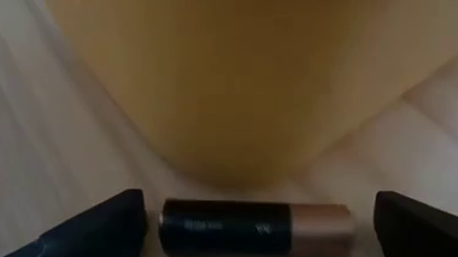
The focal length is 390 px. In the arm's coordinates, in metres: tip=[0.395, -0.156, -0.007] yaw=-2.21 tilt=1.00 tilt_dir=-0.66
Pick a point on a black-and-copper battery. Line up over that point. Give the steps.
Black-and-copper battery: pixel (257, 229)
Going straight down, the gripper lands at: (256, 207)
Gap right in the picture ≈ -0.001 m
Gap up in the picture ≈ -0.010 m
Picture right, in the arm's axes = (cos(yaw), sin(yaw)) = (cos(-2.21), sin(-2.21)) = (-0.597, -0.803)
Picture up, in the arm's axes = (-sin(yaw), cos(yaw)) = (0.803, -0.597)
Move = gap right * picture right + gap up * picture up = -0.001 * (-0.597, -0.803) + (-0.010) * (0.803, -0.597) = (-0.007, 0.007) m
New position = tip + move = (0.395, -0.156) + (-0.007, 0.007) = (0.388, -0.149) m
Length of the move = sqrt((-0.007)^2 + 0.007^2) = 0.010 m
Already lined up (within 0.02 m)? 0.010 < 0.02, so yes
